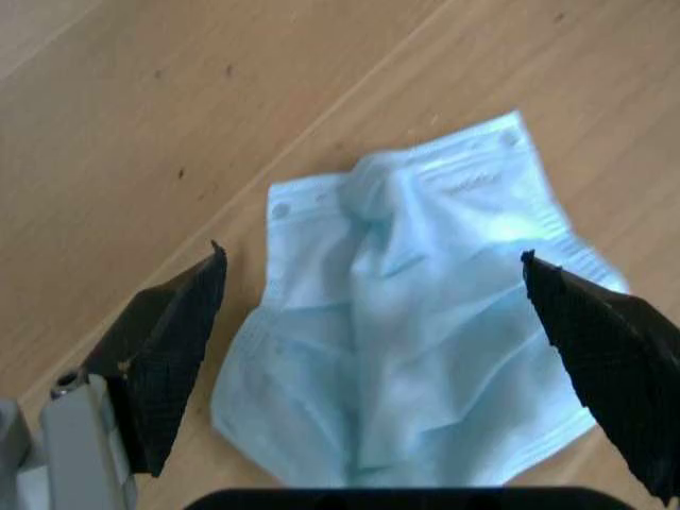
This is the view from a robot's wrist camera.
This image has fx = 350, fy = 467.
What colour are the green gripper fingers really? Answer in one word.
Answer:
Black
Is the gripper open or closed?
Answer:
It is open.
What is the distance between the camera and the pale blue face mask at (415, 329)?
Answer:
5 inches
From the spot at pixel (325, 157), how far is the pale blue face mask at (415, 329)?
Answer:
3 inches
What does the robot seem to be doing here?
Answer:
It seems to be reaching down to pick up a crumpled cloth-like item from a flat surface.
From the viewpoint of this shot, is the spot at pixel (325, 388) under 7 inches away?
Answer:
yes
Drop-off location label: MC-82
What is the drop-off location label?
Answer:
The drop-off location label is MC-82.
Please tell me the depth of the spot at pixel (482, 113) as seen from the camera.
Answer:
6 inches
